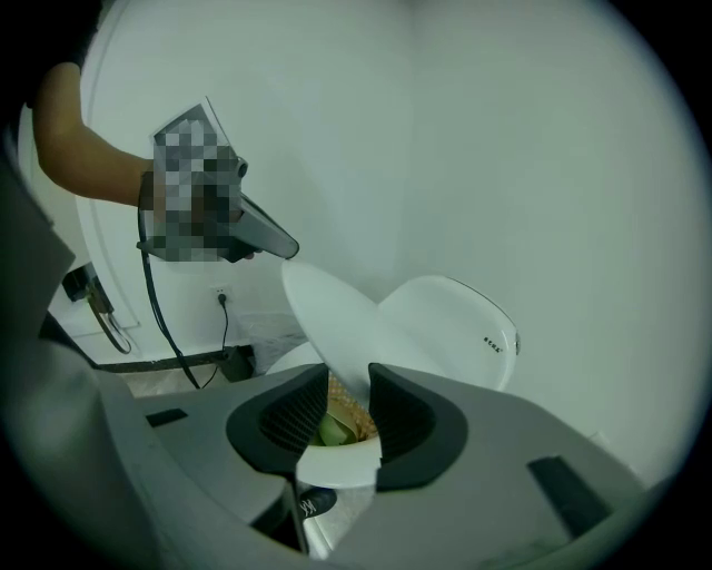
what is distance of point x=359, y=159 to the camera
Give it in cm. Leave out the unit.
59.7
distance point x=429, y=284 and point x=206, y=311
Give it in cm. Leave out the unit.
85.8
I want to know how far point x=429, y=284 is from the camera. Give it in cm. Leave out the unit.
39.7
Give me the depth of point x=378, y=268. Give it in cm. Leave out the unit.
89.5
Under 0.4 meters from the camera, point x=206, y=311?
No
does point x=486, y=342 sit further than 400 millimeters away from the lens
No
